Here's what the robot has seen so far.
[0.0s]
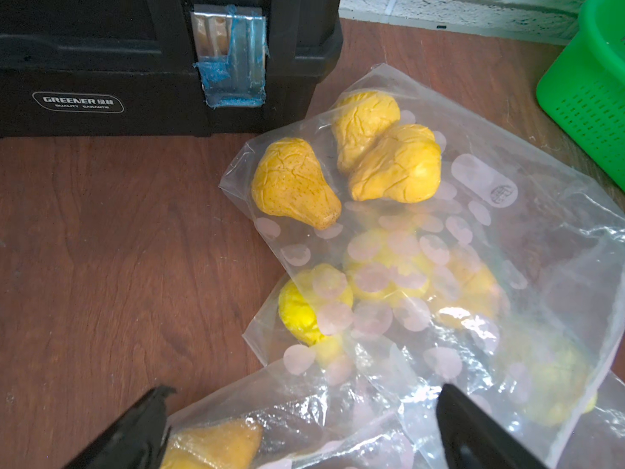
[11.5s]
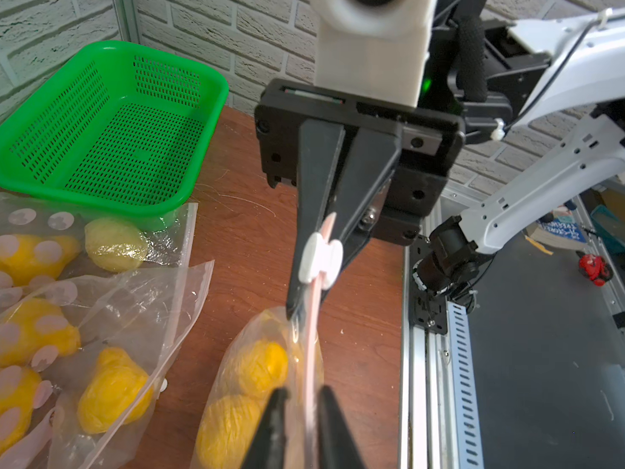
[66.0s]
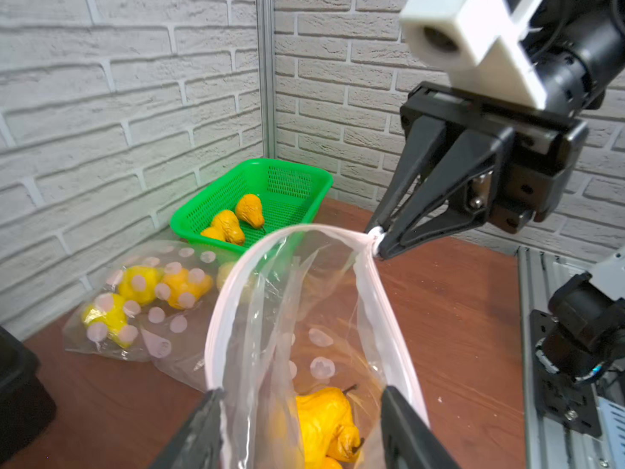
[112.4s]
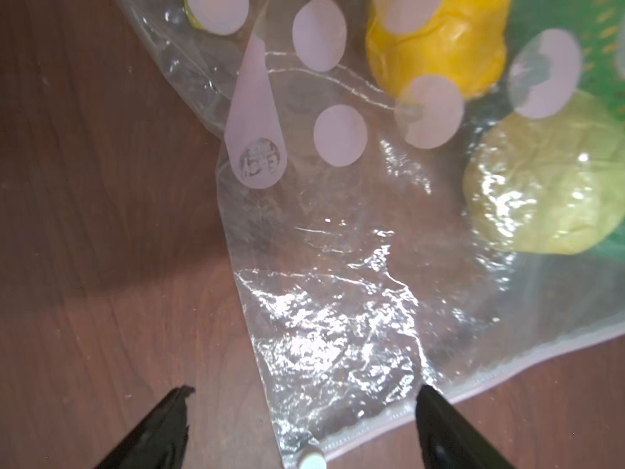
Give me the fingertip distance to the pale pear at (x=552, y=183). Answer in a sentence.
Measured from the fingertips, the pale pear at (x=552, y=183) is 135 millimetres away.

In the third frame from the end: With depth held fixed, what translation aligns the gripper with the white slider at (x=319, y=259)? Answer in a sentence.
Aligning the claw with the white slider at (x=319, y=259) in the end effector's frame takes 5 millimetres to the right and 35 millimetres up.

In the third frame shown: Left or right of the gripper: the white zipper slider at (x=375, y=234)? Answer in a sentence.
The side of the gripper that the white zipper slider at (x=375, y=234) is on is the right.

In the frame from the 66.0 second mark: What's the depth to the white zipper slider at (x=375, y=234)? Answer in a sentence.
From the lens, the white zipper slider at (x=375, y=234) is about 171 millimetres away.

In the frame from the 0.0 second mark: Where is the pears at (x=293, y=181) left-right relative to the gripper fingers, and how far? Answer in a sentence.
I need to move sideways to line up with the pears at (x=293, y=181), and the move is 9 millimetres to the left.

